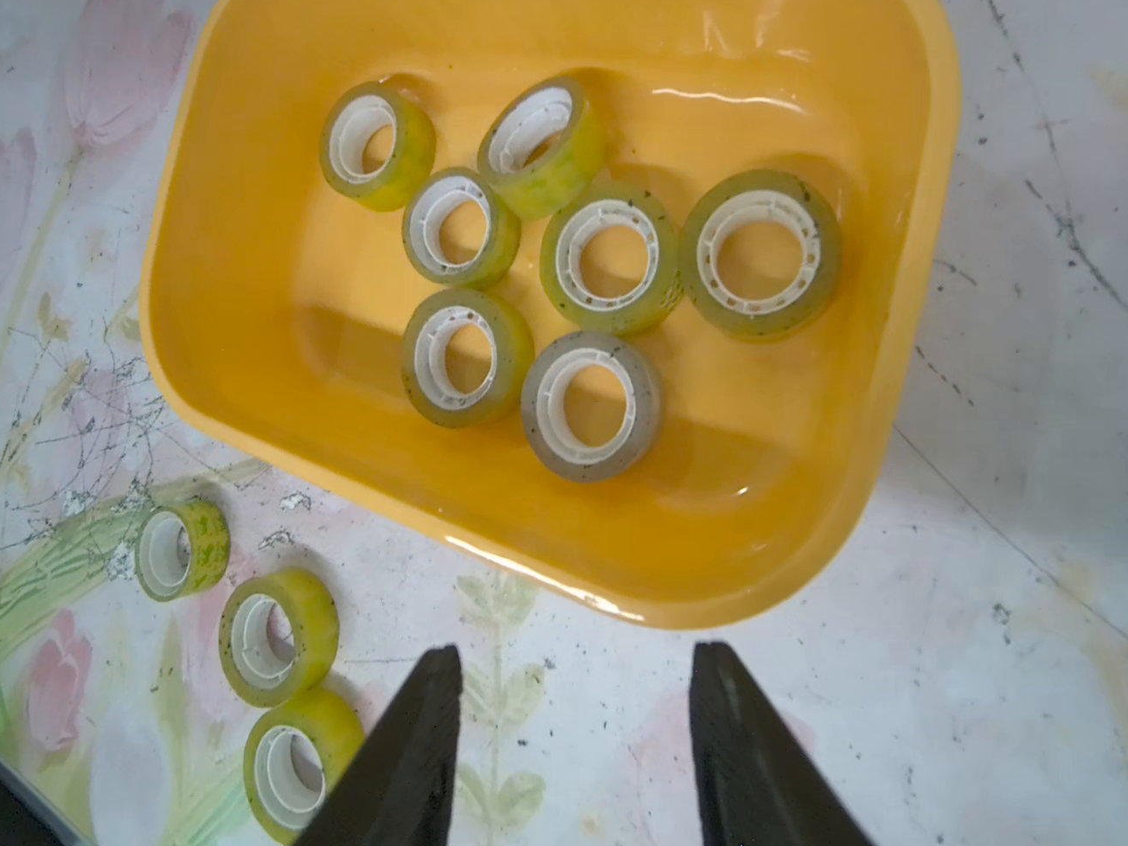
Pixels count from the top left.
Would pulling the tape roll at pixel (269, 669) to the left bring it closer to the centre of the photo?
no
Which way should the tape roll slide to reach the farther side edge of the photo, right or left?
right
